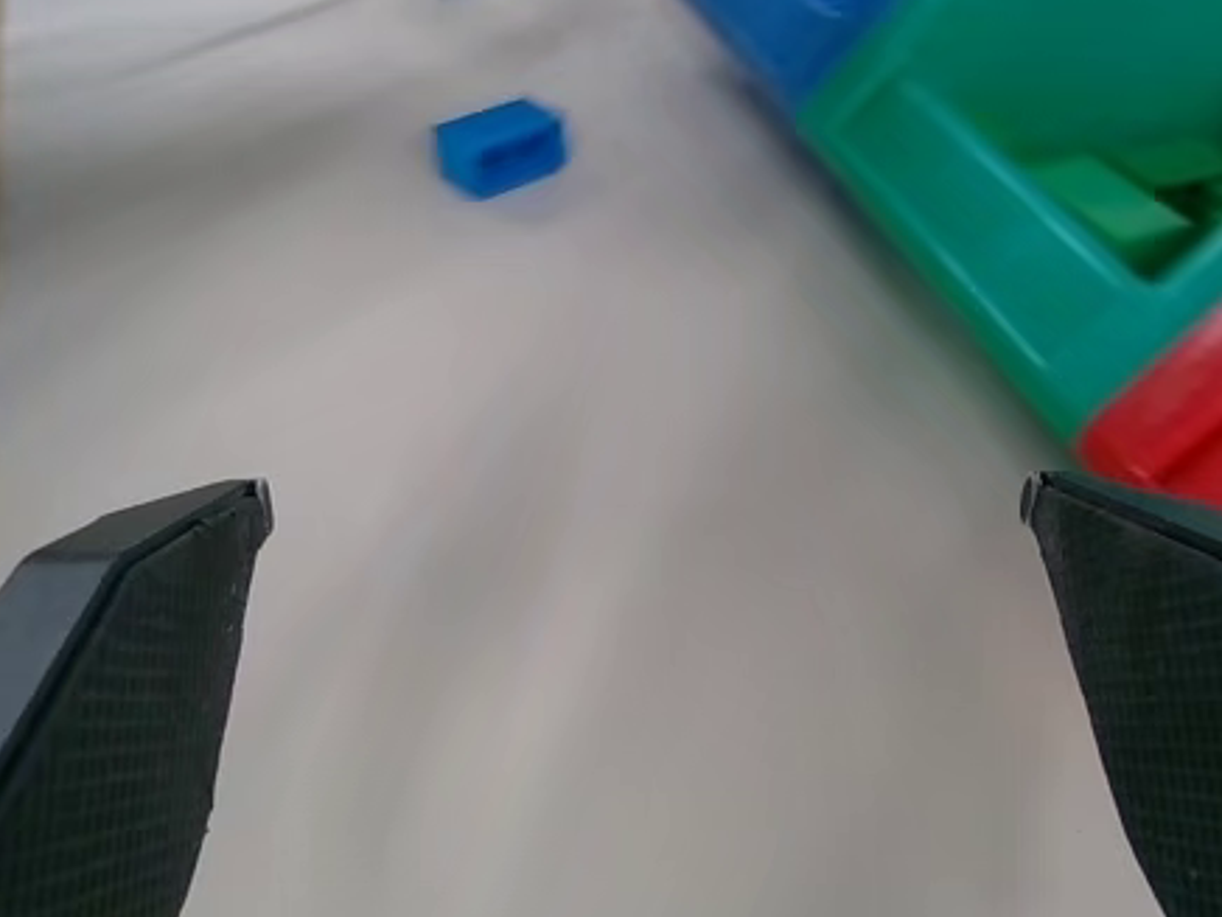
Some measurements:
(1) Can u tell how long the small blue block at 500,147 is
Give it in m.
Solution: The overall length of the small blue block at 500,147 works out to 0.034m.
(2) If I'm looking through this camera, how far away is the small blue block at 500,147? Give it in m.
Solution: Along the camera's viewing axis, the small blue block at 500,147 is 0.295m out.
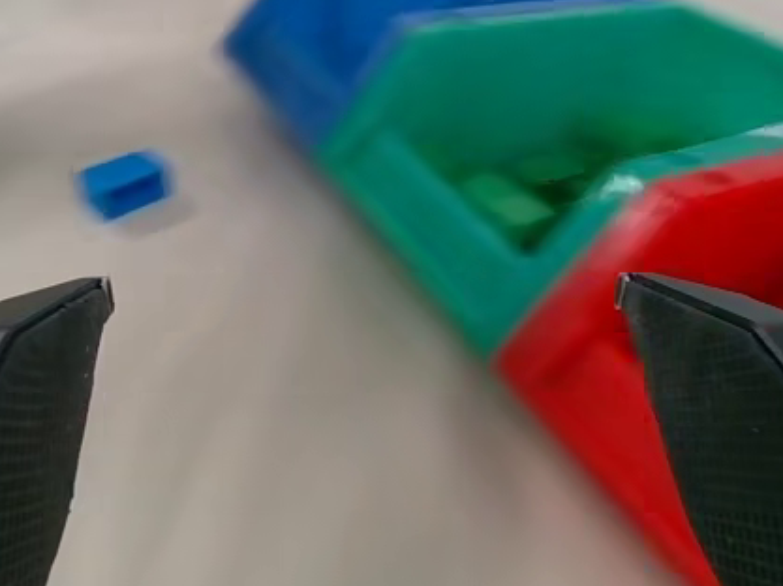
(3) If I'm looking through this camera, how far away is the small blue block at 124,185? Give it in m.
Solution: Along the camera's viewing axis, the small blue block at 124,185 is 0.295m out.
